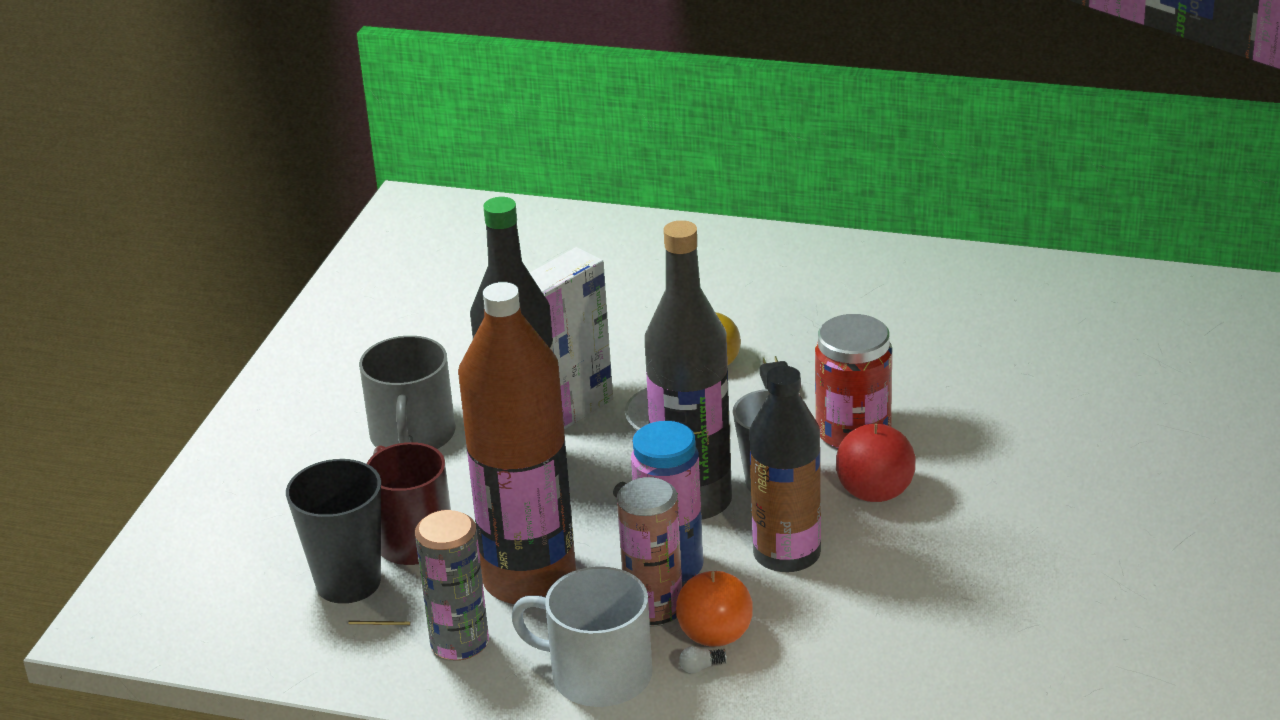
distance from camera to the jar at pixel (852, 376): 2.17 m.
greater camera distance (the bulb at pixel (700, 658), the spot at (916, 234)): The spot at (916, 234).
estimated depth of the mug at pixel (407, 392): 2.22 m.
real distance the jar at pixel (852, 376) to the mug at pixel (407, 392): 0.44 m.
